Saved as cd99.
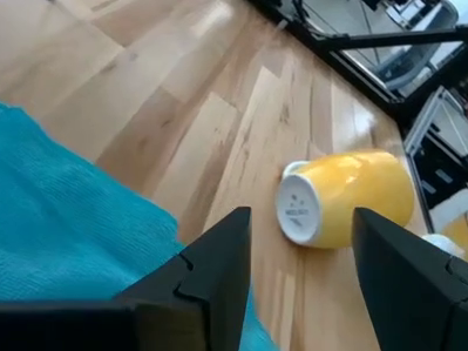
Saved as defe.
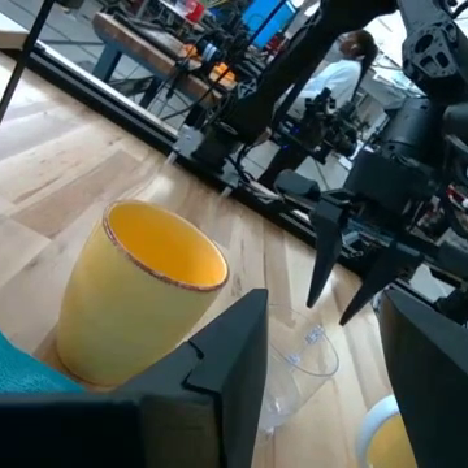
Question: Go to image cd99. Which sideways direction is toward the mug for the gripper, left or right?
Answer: right

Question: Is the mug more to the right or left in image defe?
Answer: left

